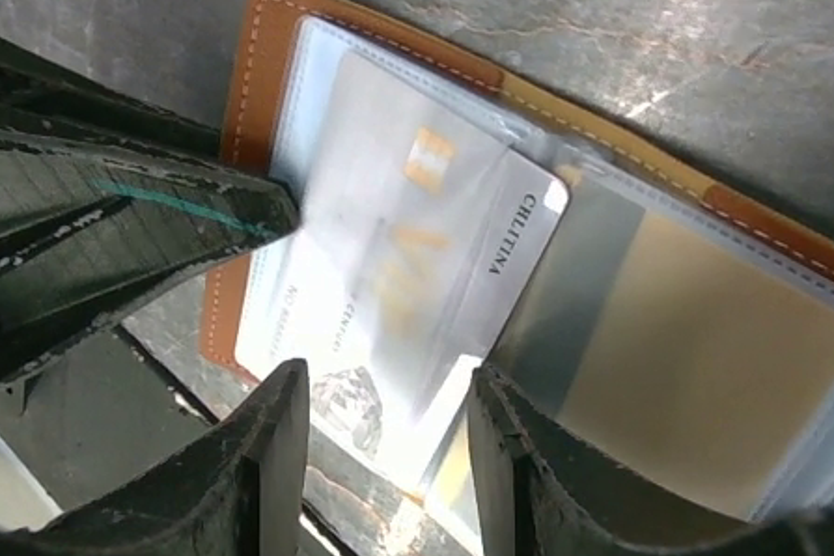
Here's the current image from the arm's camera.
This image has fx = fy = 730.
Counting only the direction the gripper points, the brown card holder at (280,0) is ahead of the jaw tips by six centimetres.
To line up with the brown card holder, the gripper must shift left.
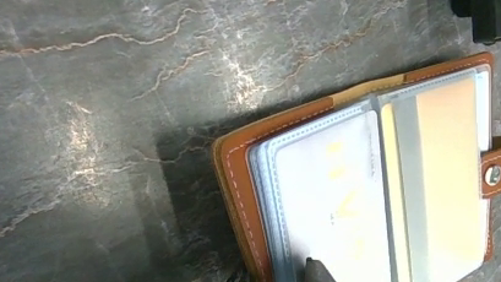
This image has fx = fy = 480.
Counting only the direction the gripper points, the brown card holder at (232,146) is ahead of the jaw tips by two centimetres.
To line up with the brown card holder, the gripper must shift left.
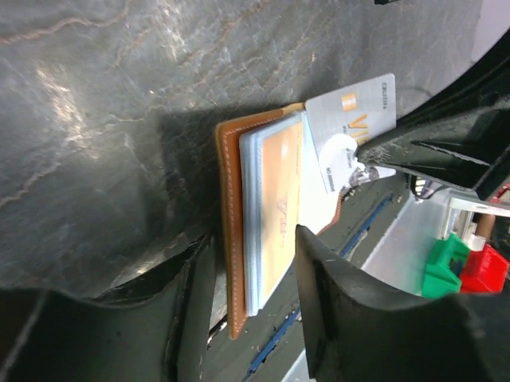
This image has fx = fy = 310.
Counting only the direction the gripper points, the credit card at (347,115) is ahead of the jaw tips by eight centimetres.
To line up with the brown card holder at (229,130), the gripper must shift left.
